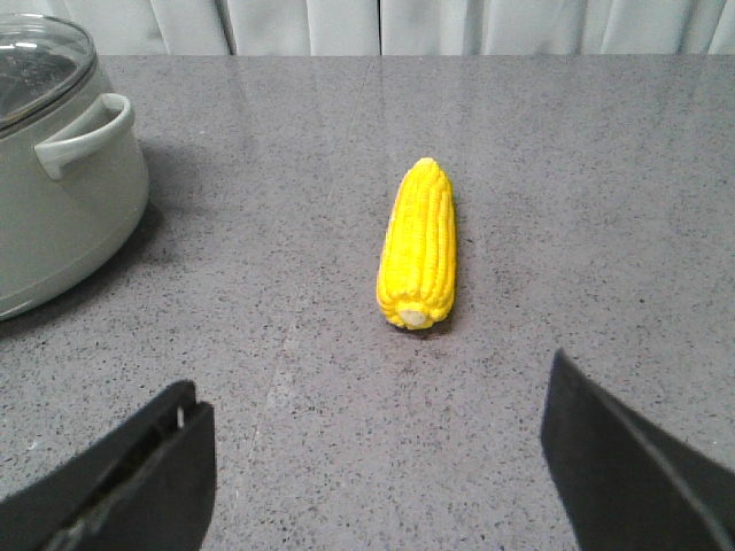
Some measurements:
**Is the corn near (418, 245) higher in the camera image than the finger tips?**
yes

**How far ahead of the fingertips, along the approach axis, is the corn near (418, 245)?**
25.7 cm

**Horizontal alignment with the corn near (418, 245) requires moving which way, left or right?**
right

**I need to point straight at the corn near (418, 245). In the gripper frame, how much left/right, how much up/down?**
right by 3.1 cm, down by 5.0 cm

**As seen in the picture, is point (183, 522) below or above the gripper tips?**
below

